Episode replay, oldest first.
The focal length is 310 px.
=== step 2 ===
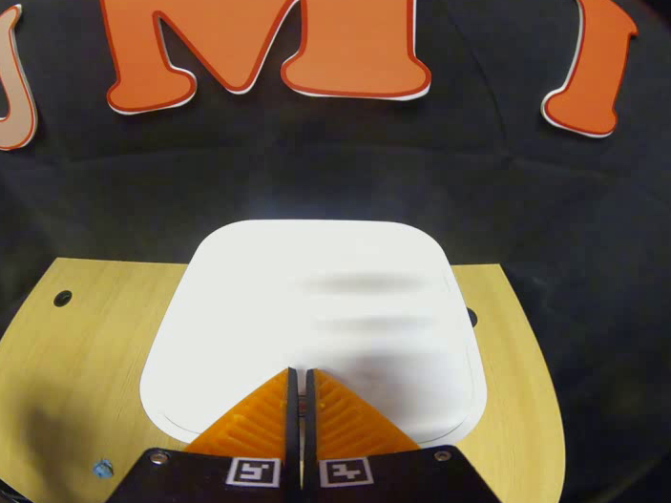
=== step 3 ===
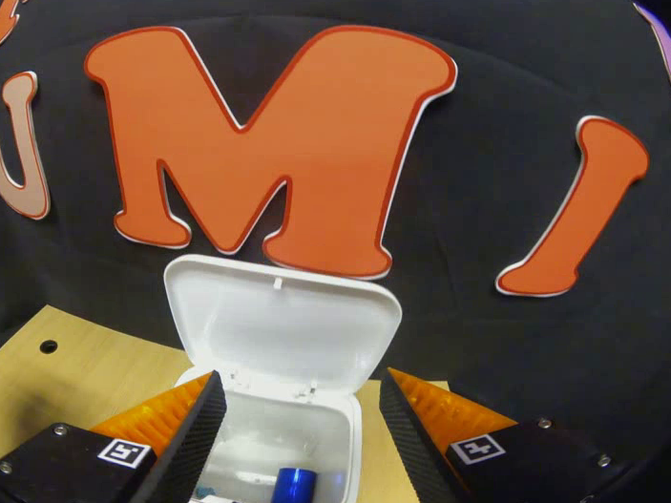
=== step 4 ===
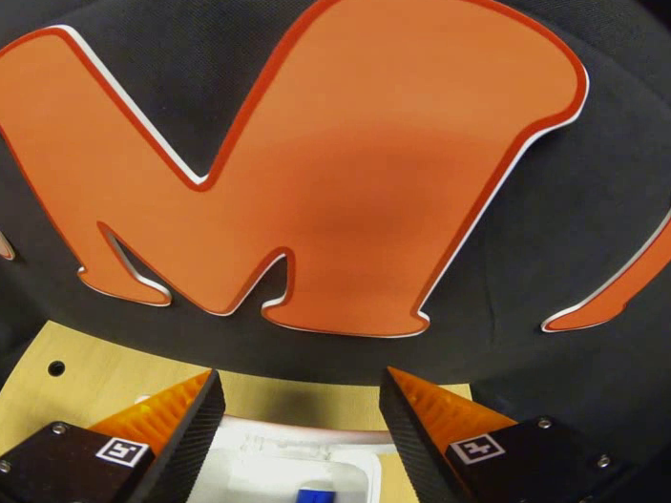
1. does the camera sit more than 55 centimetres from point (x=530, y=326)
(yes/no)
No.
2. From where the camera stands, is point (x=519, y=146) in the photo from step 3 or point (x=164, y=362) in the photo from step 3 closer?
Point (x=519, y=146) in the photo from step 3.
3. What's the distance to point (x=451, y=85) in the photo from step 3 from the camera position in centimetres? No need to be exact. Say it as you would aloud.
Twenty centimetres.
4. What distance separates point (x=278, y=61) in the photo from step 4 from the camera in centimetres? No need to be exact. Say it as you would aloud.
Nine centimetres.
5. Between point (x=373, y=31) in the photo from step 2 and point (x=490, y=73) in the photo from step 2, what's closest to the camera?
Point (x=373, y=31) in the photo from step 2.
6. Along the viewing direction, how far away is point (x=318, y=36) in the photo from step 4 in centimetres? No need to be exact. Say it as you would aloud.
Eight centimetres.
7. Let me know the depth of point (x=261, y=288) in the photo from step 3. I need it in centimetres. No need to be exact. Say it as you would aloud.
Twenty centimetres.
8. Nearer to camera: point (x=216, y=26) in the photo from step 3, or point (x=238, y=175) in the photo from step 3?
Point (x=216, y=26) in the photo from step 3.
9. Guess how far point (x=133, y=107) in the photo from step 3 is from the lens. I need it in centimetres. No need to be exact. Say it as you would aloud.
Twenty-one centimetres.
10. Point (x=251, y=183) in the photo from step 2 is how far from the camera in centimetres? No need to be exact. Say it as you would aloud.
Thirty-seven centimetres.
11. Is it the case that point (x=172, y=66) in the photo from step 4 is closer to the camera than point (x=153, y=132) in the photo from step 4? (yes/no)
Yes.
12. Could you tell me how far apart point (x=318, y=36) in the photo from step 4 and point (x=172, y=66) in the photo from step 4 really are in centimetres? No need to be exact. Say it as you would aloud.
Six centimetres.
